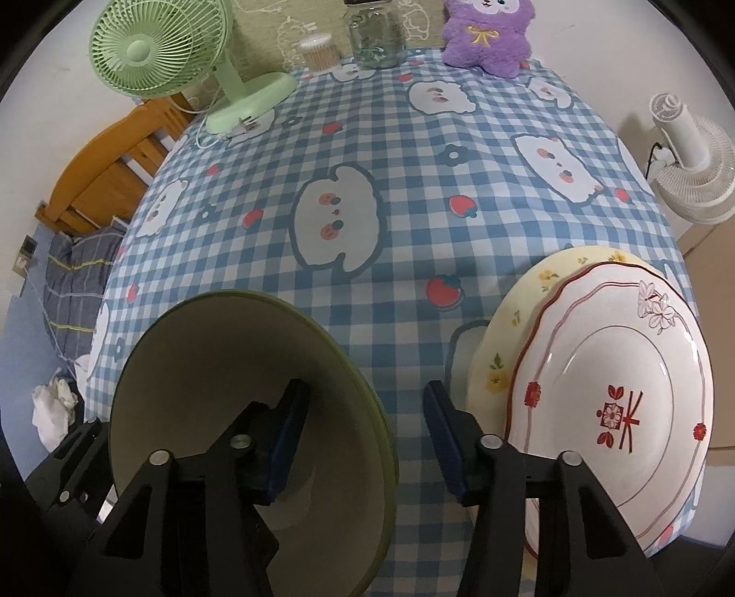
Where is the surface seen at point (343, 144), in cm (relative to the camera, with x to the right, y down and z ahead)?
(-2.3, -17.9, 25.6)

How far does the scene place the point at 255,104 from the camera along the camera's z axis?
0.32m

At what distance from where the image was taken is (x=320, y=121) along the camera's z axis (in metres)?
0.28

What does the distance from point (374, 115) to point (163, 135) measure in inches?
22.67

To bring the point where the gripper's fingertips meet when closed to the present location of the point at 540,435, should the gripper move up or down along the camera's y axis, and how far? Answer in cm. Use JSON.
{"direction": "down", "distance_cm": 2.0}

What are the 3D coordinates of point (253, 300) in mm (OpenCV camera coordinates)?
(-38, -5, 92)

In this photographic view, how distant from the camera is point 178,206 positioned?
28.5 centimetres

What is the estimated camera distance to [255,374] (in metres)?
0.12

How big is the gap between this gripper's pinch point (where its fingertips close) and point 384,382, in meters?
0.04

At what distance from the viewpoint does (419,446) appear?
15.6 centimetres

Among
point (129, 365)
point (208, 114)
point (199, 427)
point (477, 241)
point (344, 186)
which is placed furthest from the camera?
point (208, 114)

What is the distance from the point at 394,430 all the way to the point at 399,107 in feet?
1.09

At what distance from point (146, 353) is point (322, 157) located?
0.803ft

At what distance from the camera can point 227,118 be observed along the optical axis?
1.059 feet

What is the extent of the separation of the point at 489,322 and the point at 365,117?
263mm

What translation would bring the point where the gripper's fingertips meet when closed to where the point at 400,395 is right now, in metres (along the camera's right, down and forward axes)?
(0.021, 0.012, 0.038)

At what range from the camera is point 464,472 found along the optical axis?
6.6 cm

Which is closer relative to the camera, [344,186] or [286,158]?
[344,186]

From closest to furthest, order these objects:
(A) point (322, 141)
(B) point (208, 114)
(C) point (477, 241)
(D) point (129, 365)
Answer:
1. (D) point (129, 365)
2. (C) point (477, 241)
3. (A) point (322, 141)
4. (B) point (208, 114)

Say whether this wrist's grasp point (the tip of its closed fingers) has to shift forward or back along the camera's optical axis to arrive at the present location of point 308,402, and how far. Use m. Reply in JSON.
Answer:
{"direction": "back", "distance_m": 0.024}

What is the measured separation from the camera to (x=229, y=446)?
0.228ft

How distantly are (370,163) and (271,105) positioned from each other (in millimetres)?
243

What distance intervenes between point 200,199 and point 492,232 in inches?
12.47

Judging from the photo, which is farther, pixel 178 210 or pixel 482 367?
pixel 178 210

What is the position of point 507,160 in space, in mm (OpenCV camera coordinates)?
(134, -146, 213)

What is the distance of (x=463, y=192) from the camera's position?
0.683ft

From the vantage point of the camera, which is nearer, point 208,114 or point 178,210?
point 178,210
